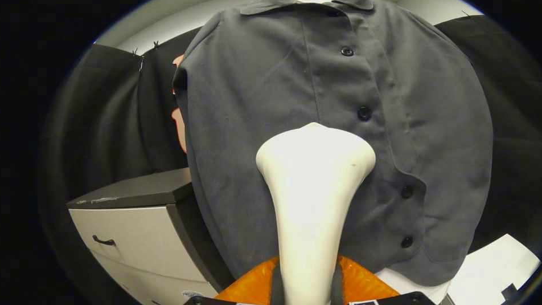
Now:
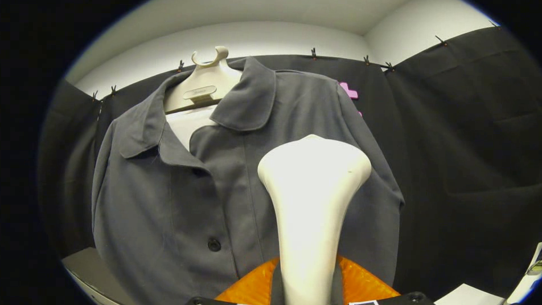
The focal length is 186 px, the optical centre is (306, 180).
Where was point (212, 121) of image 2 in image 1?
[335, 2]
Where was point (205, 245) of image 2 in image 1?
[341, 52]
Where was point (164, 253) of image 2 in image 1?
[289, 62]
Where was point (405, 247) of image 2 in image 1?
hidden
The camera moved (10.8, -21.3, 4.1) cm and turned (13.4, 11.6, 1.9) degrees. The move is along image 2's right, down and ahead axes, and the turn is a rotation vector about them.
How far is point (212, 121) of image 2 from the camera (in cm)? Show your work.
Match in image 1: (335, 2)
Lens distortion: too large to triangulate
Depth by eye ≈ 18.9 cm
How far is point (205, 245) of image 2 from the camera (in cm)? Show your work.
Match in image 1: (341, 52)
Lens distortion: too large to triangulate
Depth by eye ≈ 17.1 cm
